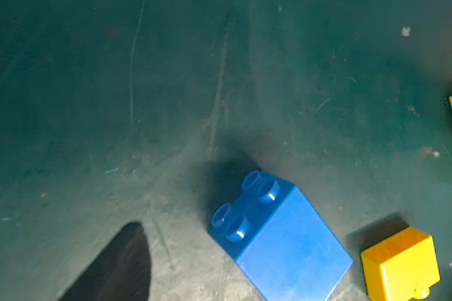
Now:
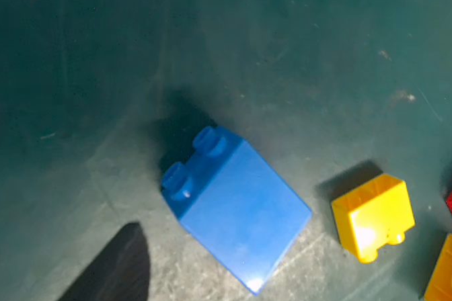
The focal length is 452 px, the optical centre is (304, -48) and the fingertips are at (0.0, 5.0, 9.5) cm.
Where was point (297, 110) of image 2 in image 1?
[334, 160]
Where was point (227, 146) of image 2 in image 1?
[280, 190]
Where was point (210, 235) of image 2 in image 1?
[262, 277]
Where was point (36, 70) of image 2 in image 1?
[107, 107]
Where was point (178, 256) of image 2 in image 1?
[220, 297]
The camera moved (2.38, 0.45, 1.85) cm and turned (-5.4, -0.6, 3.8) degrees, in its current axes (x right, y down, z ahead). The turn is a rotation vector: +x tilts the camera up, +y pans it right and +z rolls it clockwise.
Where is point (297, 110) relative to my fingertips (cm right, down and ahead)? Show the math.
Same point in image 1: (334, 160)
Lens distortion: small
Without the rotation = (334, 160) rotated by (5.4, 0.6, -3.8) degrees = (349, 108)
Parallax in x = 349 - 297 = 52 px
Pixels from centre = 349 - 304 = 45 px
Depth = (focal length × move right - pixels from centre × move ahead) / parallax = (452 × 2.38 - 45 × 1.85) / 52 = (1075.76 - 83.25) / 52 = 992.51 / 52 = 19.1 cm
Right of the camera ≈ -0.3 cm
Down from the camera ≈ 6.3 cm
Offset = (right, down, depth) - fingertips = (-0.3, 6.3, 19.1) - (0.0, 5.0, 9.5) = (-0.3, 1.3, 9.6) cm
Would closing now pinch that exact spot? no
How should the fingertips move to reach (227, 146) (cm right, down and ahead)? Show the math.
Same point in image 1: (280, 190)
Lens distortion: small
Without the rotation = (280, 190) rotated by (5.4, 0.6, -3.8) degrees = (299, 139)
Parallax in x = 299 - 227 = 72 px
Pixels from centre = 299 - 304 = -5 px
Depth = (focal length × move right - pixels from centre × move ahead) / parallax = (452 × 2.38 - (-5) × 1.85) / 72 = (1075.76 - (-9.25)) / 72 = 1085.01 / 72 = 15.1 cm
Right of the camera ≈ -2.6 cm
Down from the camera ≈ 6.0 cm
Offset = (right, down, depth) - fingertips = (-2.6, 6.0, 15.1) - (0.0, 5.0, 9.5) = (-2.6, 1.0, 5.6) cm
Would closing now pinch that exact spot? no
